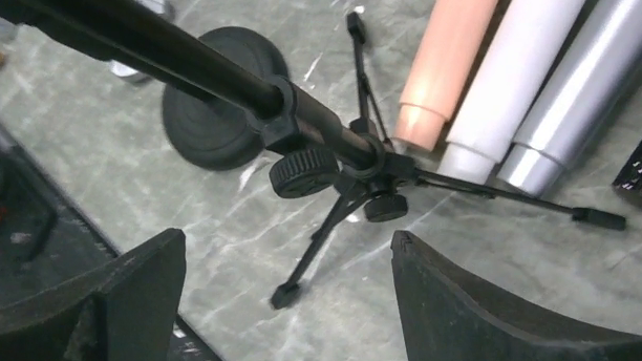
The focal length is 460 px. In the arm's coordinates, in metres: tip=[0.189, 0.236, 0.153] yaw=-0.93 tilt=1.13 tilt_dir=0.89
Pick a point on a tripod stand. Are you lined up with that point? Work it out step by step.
Tripod stand: pixel (371, 193)
Spot straight below the gripper: (409, 252)
Gap right in the image ≈ 0.000 m
Gap up in the image ≈ 0.027 m
Image right, in the arm's axes = (cos(yaw), sin(yaw)) = (cos(-0.93), sin(-0.93)) = (0.598, -0.802)
Image up, in the arm's axes = (-sin(yaw), cos(yaw)) = (0.802, 0.598)
Move = gap right × image right + gap up × image up = 0.000 × (0.598, -0.802) + 0.027 × (0.802, 0.598) = (0.022, 0.016) m
New position = tip + move = (0.189, 0.236) + (0.022, 0.016) = (0.211, 0.252) m
Length of the move = √(0.022² + 0.016²) = 0.027 m
Lined up (within 0.02 m)? 0.027 ≥ 0.02, so no
